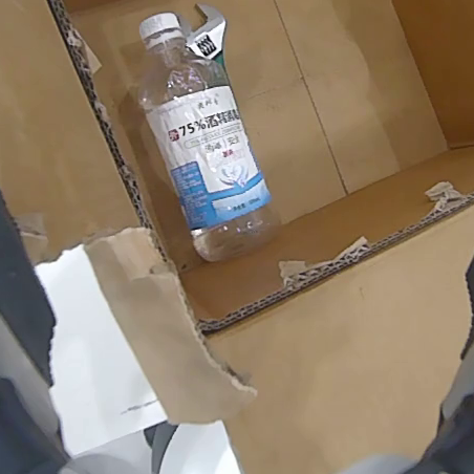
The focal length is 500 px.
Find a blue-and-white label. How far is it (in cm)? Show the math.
Pixel: (202, 136)
Endpoints: (186, 96), (231, 218)
Size in pixels = sqrt((231 - 186)^2 + (218 - 96)^2) = 130 px
True size: about 9.0 cm
Depth = focal length * true size / size in pixels = 500 * 9.0 / 130 = 34.6 cm
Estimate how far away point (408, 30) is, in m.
0.463
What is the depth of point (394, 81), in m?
0.464
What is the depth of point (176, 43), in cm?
36.7
